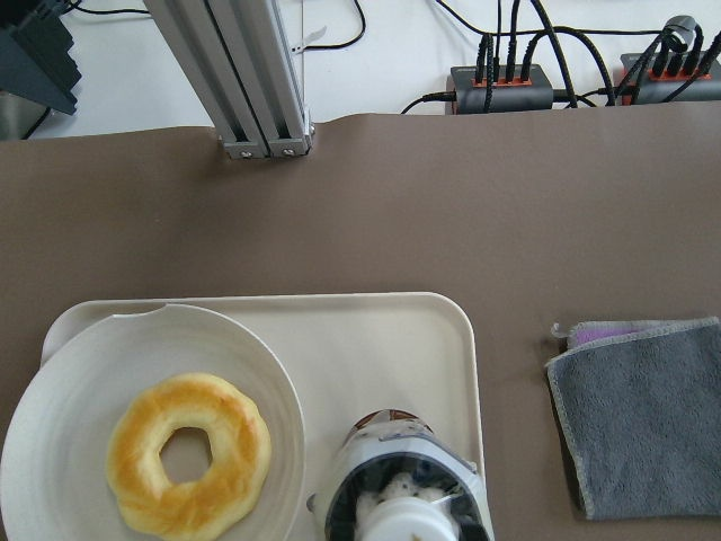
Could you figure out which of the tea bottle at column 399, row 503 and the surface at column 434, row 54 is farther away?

surface at column 434, row 54

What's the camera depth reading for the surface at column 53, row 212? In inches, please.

16.2

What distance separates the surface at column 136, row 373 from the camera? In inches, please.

14.5

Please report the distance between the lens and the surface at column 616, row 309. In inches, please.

14.7

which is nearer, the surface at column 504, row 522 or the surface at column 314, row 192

surface at column 504, row 522

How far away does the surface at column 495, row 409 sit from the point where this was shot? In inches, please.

14.2

